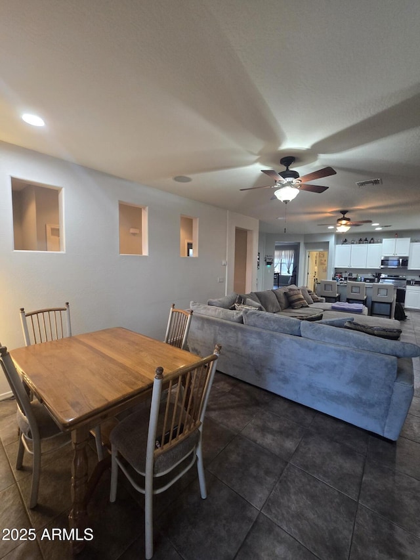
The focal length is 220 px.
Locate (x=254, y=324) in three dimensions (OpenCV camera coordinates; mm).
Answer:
(514, 510, 2570)

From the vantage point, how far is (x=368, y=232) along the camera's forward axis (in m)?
7.69

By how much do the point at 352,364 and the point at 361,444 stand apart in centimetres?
62

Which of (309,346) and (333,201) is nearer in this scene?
(309,346)

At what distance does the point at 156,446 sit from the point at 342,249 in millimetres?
8650

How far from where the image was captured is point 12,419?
6.76 feet

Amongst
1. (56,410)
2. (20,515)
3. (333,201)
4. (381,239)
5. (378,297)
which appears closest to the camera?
(56,410)

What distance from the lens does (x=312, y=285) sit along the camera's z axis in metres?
9.93

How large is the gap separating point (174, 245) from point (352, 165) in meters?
2.78

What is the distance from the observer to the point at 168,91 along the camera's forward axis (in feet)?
5.05

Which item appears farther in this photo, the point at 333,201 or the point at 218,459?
the point at 333,201

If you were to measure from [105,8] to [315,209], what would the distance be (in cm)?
466

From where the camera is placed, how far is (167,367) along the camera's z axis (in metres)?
1.49

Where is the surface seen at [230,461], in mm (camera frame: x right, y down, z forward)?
(151, 1323, 1643)

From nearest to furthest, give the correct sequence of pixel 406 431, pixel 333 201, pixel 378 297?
pixel 406 431 → pixel 333 201 → pixel 378 297

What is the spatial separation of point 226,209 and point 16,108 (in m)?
3.81

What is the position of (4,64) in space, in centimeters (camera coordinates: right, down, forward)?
(-122, -129, 134)

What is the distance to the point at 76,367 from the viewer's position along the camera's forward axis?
57.3 inches

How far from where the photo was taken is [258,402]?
2.34m

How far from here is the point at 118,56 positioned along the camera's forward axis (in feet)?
4.24

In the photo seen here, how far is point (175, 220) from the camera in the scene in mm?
4023

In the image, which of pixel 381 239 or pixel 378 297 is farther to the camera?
pixel 381 239

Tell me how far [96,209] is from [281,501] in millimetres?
3412
